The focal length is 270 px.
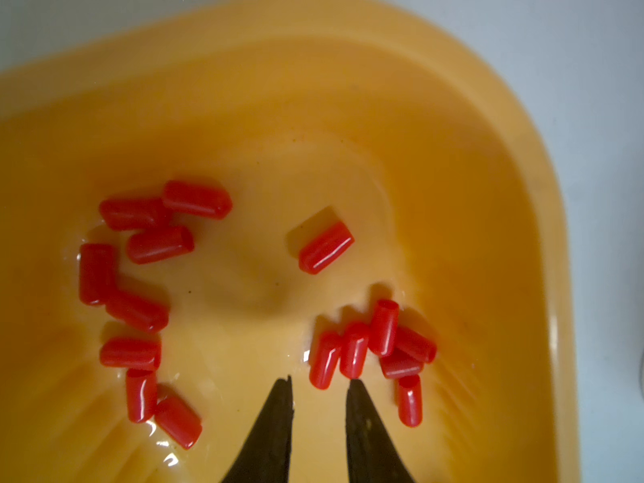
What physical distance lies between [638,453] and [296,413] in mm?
202

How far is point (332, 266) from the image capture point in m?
0.116

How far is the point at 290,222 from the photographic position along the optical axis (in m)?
0.110

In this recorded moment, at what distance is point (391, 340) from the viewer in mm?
118

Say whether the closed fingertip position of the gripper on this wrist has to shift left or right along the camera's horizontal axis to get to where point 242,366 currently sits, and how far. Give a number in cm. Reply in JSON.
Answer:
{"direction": "left", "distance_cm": 3.7}

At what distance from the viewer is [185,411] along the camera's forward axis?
128 mm

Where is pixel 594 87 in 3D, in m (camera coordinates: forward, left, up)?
(0.109, -0.110, 0.058)

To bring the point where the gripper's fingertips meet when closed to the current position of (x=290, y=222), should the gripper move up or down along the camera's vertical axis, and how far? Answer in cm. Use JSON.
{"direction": "up", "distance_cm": 5.7}

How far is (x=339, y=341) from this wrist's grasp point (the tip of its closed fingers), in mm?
28

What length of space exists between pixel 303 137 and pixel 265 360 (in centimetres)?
9.4

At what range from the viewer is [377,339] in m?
0.118

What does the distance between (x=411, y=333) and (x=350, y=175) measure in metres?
0.071

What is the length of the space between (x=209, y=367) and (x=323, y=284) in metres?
0.065

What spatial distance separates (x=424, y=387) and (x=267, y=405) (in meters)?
0.088

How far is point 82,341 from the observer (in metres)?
0.114

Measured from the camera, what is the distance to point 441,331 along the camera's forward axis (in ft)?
0.372

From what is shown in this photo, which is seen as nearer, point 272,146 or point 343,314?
point 272,146

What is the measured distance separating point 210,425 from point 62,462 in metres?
0.054

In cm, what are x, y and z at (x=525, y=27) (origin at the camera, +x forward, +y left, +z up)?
(10.3, -7.8, 7.6)

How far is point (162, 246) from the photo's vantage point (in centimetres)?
10.3

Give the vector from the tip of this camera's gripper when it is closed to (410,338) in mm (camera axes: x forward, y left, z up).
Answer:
(24, -40, 10)

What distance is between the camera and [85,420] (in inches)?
4.37

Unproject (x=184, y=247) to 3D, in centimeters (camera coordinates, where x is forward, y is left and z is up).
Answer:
(10.4, 5.3, -0.2)
